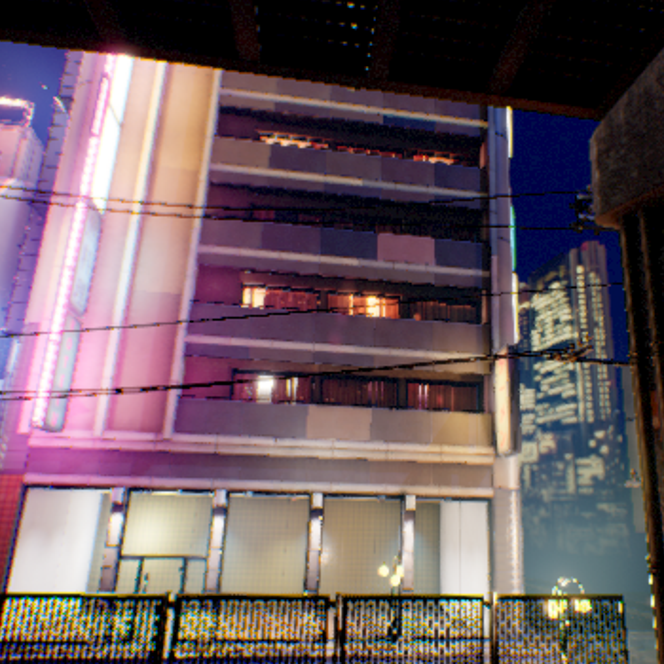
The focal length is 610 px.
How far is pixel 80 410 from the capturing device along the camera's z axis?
19.5m

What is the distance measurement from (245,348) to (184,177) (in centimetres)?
661

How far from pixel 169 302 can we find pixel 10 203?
35.9 ft

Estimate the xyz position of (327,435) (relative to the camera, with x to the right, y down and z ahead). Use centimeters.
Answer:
(-5, 327, 1935)

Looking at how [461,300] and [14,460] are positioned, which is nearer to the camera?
[14,460]

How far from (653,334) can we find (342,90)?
18617 mm

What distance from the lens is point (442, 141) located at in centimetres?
2431

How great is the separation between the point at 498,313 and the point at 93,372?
520 inches

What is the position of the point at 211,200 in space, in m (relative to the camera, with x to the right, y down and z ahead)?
(-4.26, -4.83, 23.05)

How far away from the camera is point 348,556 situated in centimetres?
2551

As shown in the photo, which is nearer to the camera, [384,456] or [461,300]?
[384,456]

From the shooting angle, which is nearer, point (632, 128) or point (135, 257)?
point (632, 128)

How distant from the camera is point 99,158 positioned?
20179 mm

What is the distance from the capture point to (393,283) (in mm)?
22442

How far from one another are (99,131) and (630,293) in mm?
17751

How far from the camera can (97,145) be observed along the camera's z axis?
2031cm

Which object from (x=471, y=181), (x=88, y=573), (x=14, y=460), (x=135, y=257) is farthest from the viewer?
(x=88, y=573)

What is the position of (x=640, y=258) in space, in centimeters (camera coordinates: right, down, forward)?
(454, -108, 840)

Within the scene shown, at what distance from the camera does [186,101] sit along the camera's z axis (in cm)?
2292

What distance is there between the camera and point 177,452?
19.2 metres

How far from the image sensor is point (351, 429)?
19.4 meters

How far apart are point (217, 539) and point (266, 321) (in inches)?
270

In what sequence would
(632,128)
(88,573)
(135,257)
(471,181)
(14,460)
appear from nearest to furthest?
(632,128) < (14,460) < (135,257) < (471,181) < (88,573)
